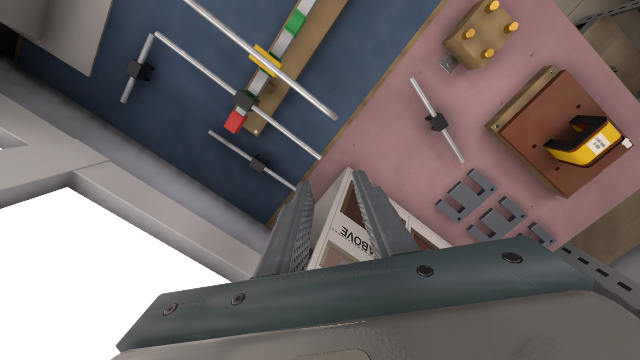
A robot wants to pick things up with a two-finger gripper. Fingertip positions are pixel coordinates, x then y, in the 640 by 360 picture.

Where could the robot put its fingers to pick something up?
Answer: [[132, 58], [157, 80]]

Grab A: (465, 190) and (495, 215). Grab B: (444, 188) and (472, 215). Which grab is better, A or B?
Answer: B

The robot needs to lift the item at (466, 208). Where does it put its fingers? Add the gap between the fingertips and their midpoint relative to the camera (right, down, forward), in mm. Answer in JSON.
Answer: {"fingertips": [[449, 183], [481, 209]], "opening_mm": 90, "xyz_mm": [286, 34, 440]}

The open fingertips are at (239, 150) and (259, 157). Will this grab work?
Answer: No

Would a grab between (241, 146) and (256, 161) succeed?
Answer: No

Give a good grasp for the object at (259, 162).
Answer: [[245, 170], [264, 144]]

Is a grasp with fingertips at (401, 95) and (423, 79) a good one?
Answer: No

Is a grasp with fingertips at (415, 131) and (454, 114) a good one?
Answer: Yes

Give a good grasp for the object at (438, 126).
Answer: [[423, 128], [444, 113]]

